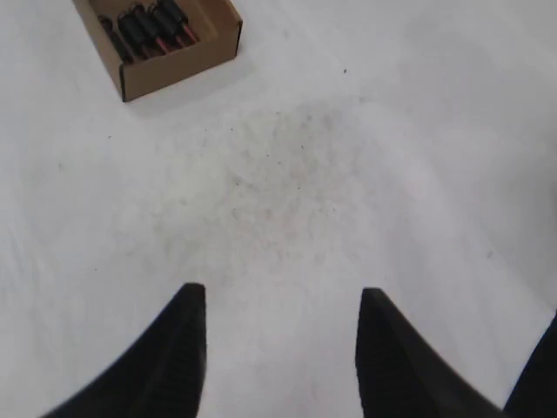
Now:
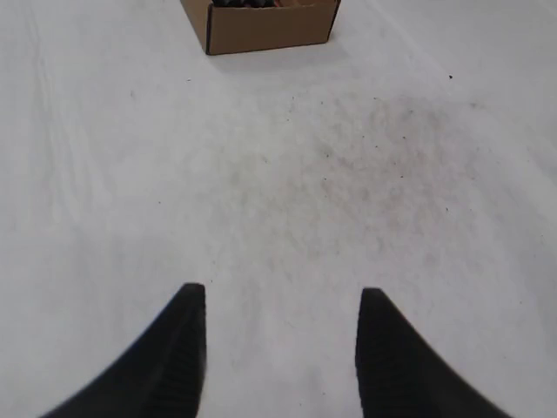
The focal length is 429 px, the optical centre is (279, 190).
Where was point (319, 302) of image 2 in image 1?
[235, 318]
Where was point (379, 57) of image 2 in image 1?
[279, 65]
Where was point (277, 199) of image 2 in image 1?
[197, 237]
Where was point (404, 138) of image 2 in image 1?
[302, 149]
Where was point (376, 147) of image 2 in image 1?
[278, 165]
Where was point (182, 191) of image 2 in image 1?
[119, 247]
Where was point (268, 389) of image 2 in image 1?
hidden
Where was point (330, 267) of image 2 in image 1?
[242, 287]
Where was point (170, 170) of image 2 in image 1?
[106, 230]
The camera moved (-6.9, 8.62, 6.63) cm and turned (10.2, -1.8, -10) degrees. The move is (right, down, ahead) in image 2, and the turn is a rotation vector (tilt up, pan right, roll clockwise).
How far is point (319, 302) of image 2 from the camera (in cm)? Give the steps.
In image 1: (235, 318)
Lens distortion: small
Without the rotation = (235, 318) rotated by (-10.2, 1.8, 10) degrees = (216, 396)
Disparity in x = 216 − 319 = -103 px
Pixels from centre = 216 − 279 = -63 px
Depth = (focal length × move right − pixels from centre × move ahead) / disparity = (429 × (-6.9) − (-63) × 6.63) / (-103) = (-2960.1 − (-417.69)) / (-103) = -2542.41 / (-103) = 24.7 cm
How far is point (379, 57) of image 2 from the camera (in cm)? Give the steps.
In image 1: (279, 65)
Lens distortion: small
Without the rotation = (279, 65) rotated by (-10.2, 1.8, 10) degrees = (307, 147)
Disparity in y = 147 − 57 = 90 px
Pixels from centre = 147 − 190 = -43 px
Depth = (focal length × move down − pixels from centre × move ahead) / disparity = (429 × 8.62 − (-43) × 6.63) / 90 = (3697.98 − (-285.09)) / 90 = 3983.07 / 90 = 44.3 cm
